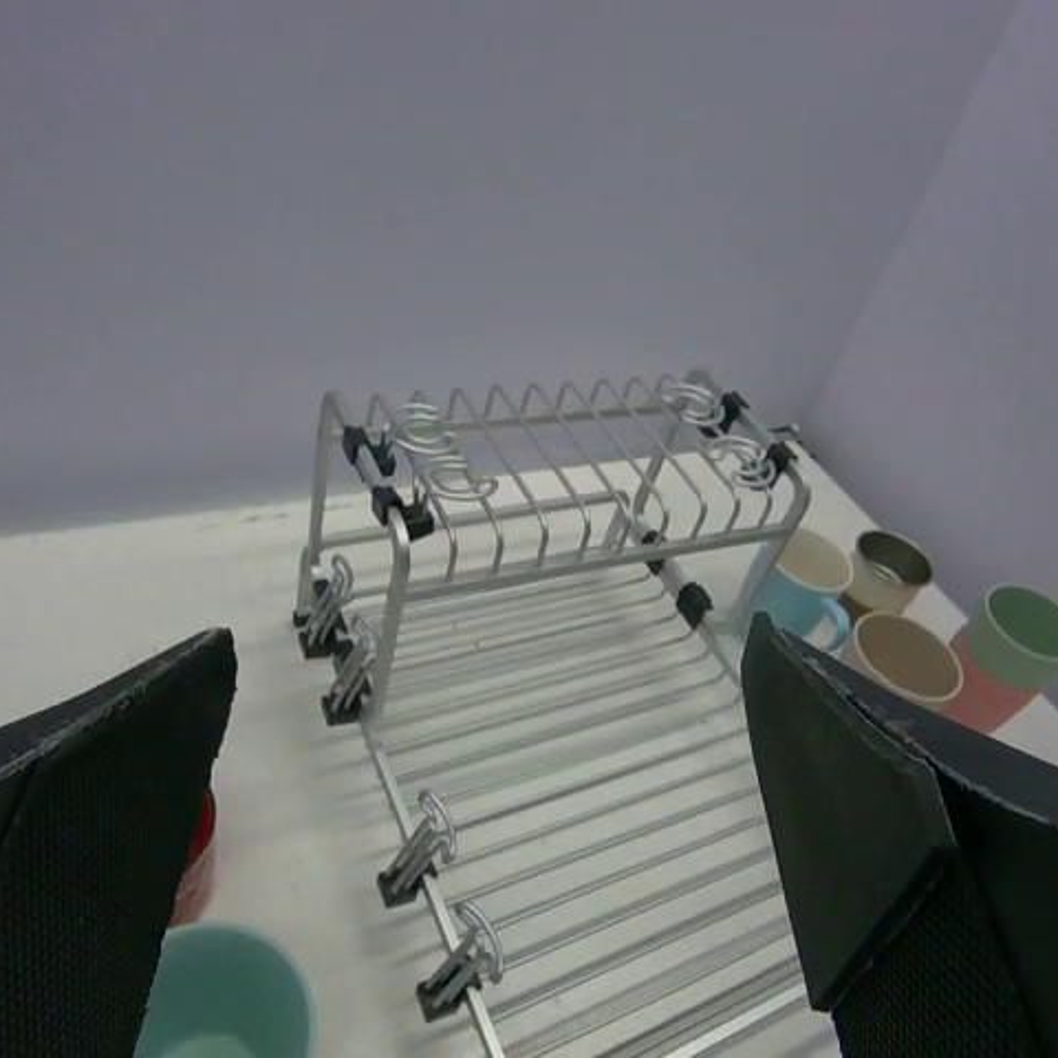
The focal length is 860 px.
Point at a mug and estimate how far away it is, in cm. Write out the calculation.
Position in the image: (895, 651)
Edge pixels: (853, 628), (959, 687)
Apparent span = sqrt((959 - 853)^2 + (687 - 628)^2) = 121 px
Actual span ≈ 9.0 cm
Distance = focal length * actual span / apparent span = 860 * 9.0 / 121 = 64.0 cm
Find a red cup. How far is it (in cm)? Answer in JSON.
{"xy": [984, 704], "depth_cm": 71.3}
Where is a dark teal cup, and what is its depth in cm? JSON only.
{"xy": [228, 997], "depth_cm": 43.4}
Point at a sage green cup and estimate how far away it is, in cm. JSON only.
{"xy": [1021, 638], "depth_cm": 72.7}
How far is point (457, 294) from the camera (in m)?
0.78
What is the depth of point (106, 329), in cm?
66.5
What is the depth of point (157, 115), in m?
0.58
